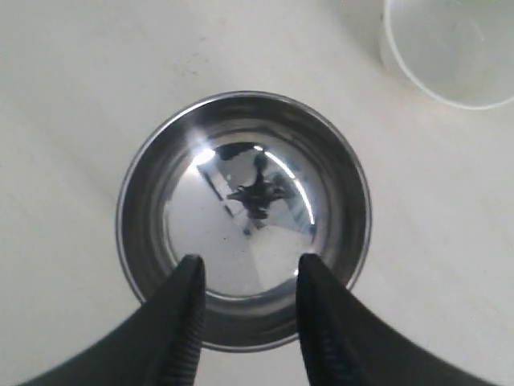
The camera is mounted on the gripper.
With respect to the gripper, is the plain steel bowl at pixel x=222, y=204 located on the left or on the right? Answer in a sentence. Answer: To line up with the plain steel bowl at pixel x=222, y=204, the gripper must shift left.
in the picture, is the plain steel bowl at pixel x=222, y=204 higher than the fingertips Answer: Yes.
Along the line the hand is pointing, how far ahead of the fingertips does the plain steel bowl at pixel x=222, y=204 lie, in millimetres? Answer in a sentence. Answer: Projected onto the approach axis, the distance from the fingertips to the plain steel bowl at pixel x=222, y=204 comes to 149 mm.
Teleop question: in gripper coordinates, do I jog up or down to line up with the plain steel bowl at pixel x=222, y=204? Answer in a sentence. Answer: In the gripper's own frame, the vertical direction toward the plain steel bowl at pixel x=222, y=204 is down.
